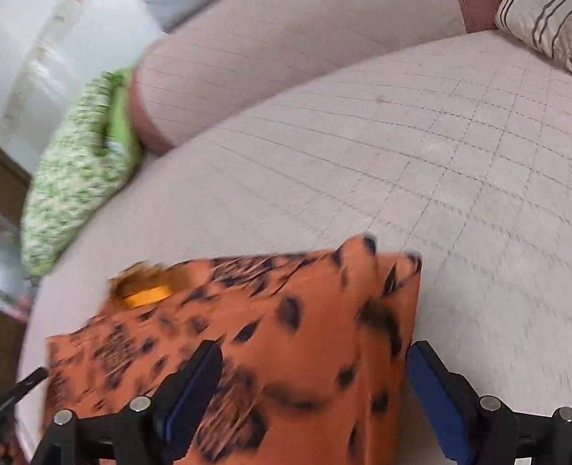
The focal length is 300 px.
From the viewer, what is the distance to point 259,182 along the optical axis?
348 millimetres

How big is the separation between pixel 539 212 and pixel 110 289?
0.459m

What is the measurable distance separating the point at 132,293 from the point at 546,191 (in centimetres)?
43.1

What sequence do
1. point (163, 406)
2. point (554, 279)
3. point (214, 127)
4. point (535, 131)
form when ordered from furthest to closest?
point (214, 127), point (535, 131), point (554, 279), point (163, 406)

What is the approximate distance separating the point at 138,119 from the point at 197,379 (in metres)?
0.673

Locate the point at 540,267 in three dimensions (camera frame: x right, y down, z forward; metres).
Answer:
(0.169, 0.018, 0.140)

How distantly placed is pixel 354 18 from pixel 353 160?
30.7 cm

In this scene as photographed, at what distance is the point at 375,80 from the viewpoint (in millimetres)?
369

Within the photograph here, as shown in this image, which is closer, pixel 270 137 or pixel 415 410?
pixel 415 410

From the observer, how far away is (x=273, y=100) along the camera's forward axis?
0.490 meters

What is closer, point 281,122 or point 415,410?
point 415,410

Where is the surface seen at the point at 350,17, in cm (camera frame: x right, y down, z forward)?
(9.7, -36.6, 38.9)

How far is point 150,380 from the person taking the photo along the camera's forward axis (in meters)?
0.216

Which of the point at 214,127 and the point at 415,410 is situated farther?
the point at 214,127

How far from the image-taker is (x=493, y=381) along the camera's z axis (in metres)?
0.123

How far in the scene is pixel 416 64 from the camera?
0.350m

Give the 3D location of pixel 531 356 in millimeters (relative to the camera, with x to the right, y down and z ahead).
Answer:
(144, 70, 116)

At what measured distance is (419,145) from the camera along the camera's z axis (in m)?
0.255

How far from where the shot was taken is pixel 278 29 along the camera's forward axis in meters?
0.433

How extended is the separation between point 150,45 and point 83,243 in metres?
0.582

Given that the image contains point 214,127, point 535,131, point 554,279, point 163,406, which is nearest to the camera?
point 163,406

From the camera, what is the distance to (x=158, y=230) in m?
0.424

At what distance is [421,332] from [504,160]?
0.168 m
